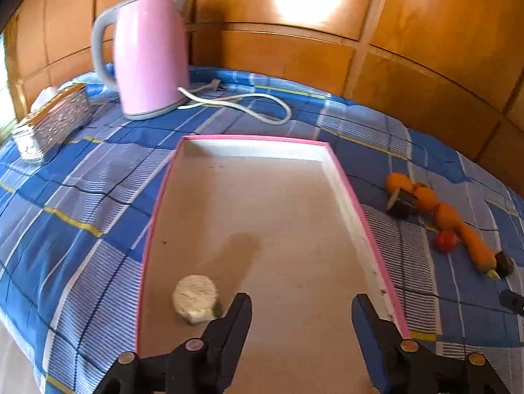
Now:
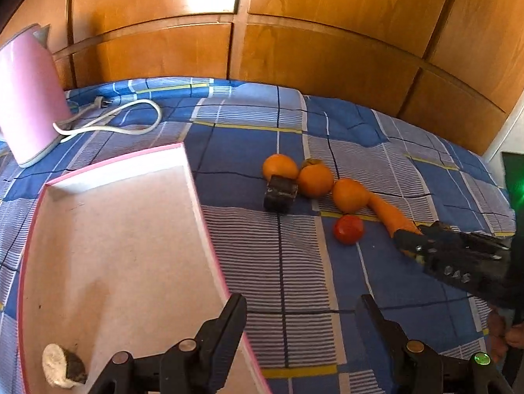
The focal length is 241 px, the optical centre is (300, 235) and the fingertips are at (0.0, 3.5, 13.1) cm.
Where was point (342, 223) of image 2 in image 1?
[442, 236]
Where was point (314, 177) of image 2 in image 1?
[425, 197]
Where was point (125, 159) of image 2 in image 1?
[268, 140]
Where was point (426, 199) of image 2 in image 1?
[494, 234]
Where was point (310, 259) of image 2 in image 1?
[420, 256]
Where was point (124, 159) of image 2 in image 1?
[267, 140]
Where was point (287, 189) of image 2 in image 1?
[410, 201]
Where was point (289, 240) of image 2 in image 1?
[406, 240]
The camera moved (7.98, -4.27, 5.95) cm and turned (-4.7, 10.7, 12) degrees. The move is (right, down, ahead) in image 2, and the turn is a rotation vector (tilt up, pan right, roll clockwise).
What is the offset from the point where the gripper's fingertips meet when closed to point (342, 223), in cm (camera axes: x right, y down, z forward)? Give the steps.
Match in image 1: (442, 236)
Lens distortion: too large to triangulate
Depth by eye ≈ 22.7 cm
Right of the camera = (x - centre x) · depth / focal length = (342 - 300) · 22.7 / 241 = 4.0 cm
Down from the camera = (y - centre y) · depth / focal length = (223 - 235) · 22.7 / 241 = -1.1 cm
From the fingertips = (right, down, depth) - fingertips = (4.0, -1.1, 22.7) - (0.0, 3.5, 13.1) = (4.0, -4.6, 9.6) cm
Between the fingers? no
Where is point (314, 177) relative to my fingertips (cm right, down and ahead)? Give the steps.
Match in image 1: (425, 197)
Lens distortion: too large to triangulate
Depth by eye ≈ 24.3 cm
Right of the camera ≈ 1.5 cm
Down from the camera ≈ -6.0 cm
From the fingertips = (right, down, depth) - fingertips = (1.5, -6.0, 24.3) - (0.0, 3.5, 13.1) = (1.5, -9.5, 11.2) cm
Between the fingers? no
